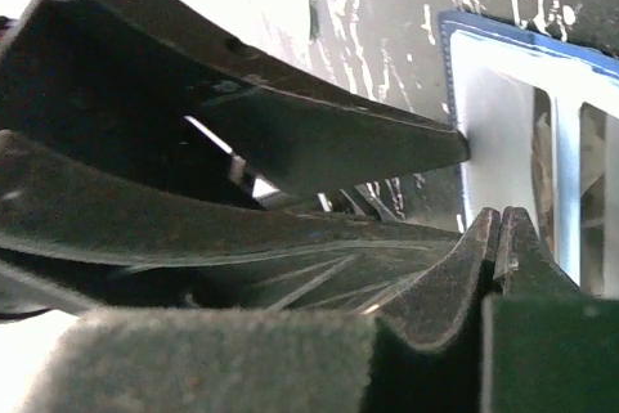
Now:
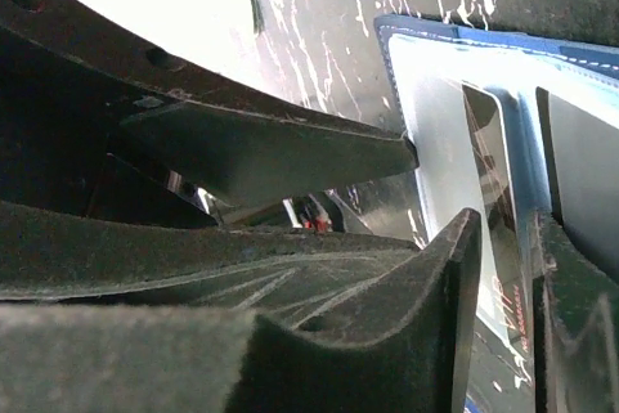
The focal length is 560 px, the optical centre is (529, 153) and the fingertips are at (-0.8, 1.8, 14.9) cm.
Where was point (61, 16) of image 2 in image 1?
[156, 4]
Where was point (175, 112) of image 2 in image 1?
[249, 97]
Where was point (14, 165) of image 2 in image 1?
[109, 138]
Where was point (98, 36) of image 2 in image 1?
[186, 24]
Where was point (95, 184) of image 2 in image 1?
[174, 161]
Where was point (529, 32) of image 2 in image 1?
[606, 48]
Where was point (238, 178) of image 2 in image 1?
[296, 164]
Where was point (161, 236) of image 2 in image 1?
[237, 215]
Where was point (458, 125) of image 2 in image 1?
[517, 125]
